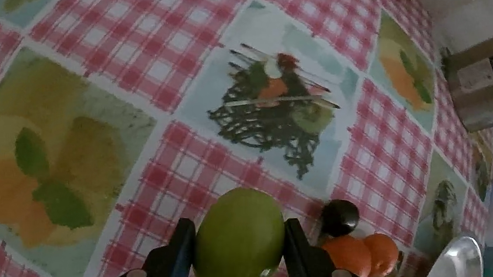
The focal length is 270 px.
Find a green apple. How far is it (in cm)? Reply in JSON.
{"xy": [239, 242], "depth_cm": 9.9}
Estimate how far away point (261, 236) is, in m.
0.101
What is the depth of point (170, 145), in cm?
15.5
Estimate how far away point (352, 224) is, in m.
0.167
